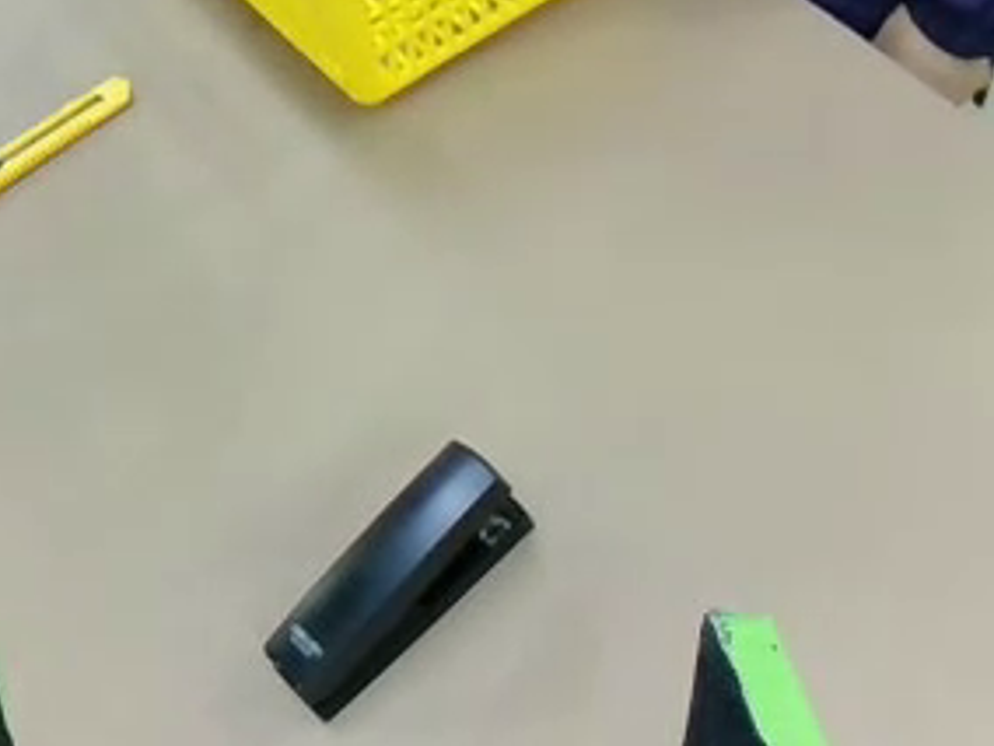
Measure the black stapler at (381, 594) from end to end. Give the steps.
True span ≈ 11.3 cm
Edges: (290, 686), (498, 478)
Apparent span = √((498 - 290)² + (686 - 478)²) = 294 px
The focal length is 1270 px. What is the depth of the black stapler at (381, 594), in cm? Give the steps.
Distance from the camera = focal length · true span / apparent span = 1270 · 11.3 / 294 = 48.8 cm
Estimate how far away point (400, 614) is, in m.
0.469
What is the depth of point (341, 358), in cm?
58.9
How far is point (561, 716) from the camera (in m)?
0.465
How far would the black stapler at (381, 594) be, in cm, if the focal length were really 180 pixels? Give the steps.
Distance from the camera = focal length · true span / apparent span = 180 · 11.3 / 294 = 6.9 cm
